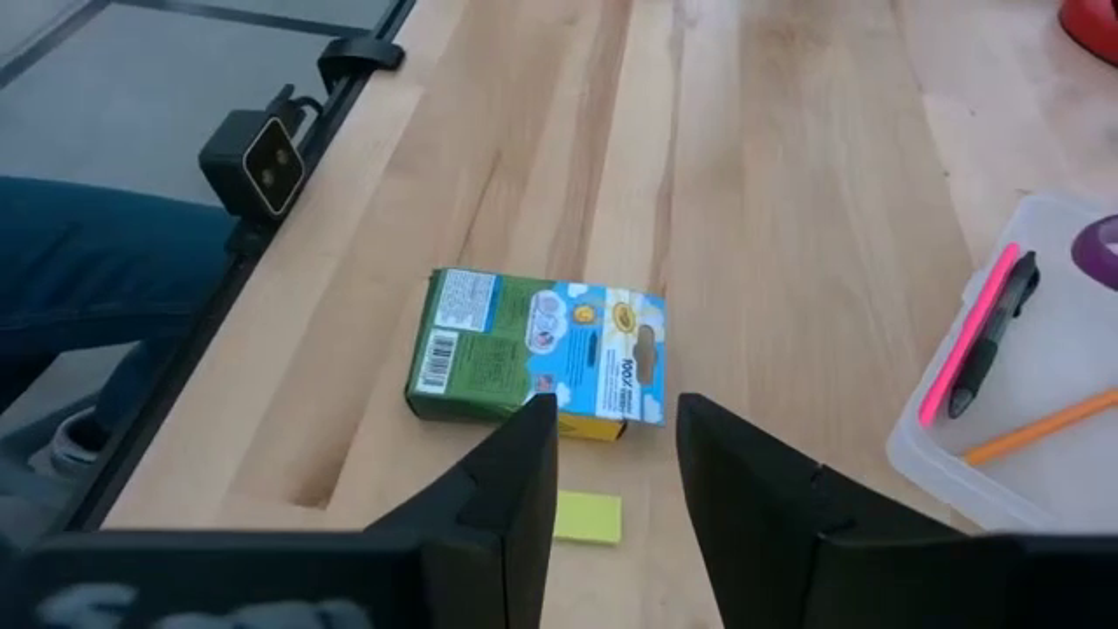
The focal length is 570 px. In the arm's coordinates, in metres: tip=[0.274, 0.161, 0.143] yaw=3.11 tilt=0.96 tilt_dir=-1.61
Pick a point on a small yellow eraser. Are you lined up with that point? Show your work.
Small yellow eraser: pixel (589, 514)
Going straight down, the gripper lands at: (583, 571)
Error right in the picture ≈ 0.002 m
Error up in the picture ≈ 0.023 m
Picture right, in the arm's axes = (cos(yaw), sin(yaw)) = (cos(3.11), sin(3.11)) = (-1.000, 0.032)
Picture up, in the arm's axes = (-sin(yaw), cos(yaw)) = (-0.032, -1.000)
Move = error right × picture right + error up × picture up = 0.002 × (-1.000, 0.032) + 0.023 × (-0.032, -1.000) = (-0.003, -0.023) m
Goal = tip + move = (0.274, 0.161) + (-0.003, -0.023) = (0.271, 0.138) m
Length of the move = √((-0.003)² + (-0.023)²) = 0.023 m
Lined up (within 0.02 m)? 0.023 ≥ 0.02, so no
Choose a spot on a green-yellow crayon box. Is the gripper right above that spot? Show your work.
Green-yellow crayon box: pixel (544, 352)
Going straight down, the gripper lands at: (583, 571)
Error right in the picture ≈ -0.018 m
Error up in the picture ≈ 0.090 m
Picture right, in the arm's axes = (cos(yaw), sin(yaw)) = (cos(3.11), sin(3.11)) = (-1.000, 0.032)
Picture up, in the arm's axes = (-sin(yaw), cos(yaw)) = (-0.032, -1.000)
Move = error right × picture right + error up × picture up = -0.018 × (-1.000, 0.032) + 0.090 × (-0.032, -1.000) = (0.015, -0.091) m
Goal = tip + move = (0.274, 0.161) + (0.015, -0.091) = (0.289, 0.070) m
Length of the move = √(0.015² + (-0.091)²) = 0.092 m
Lined up (within 0.02 m)? 0.092 ≥ 0.02, so no
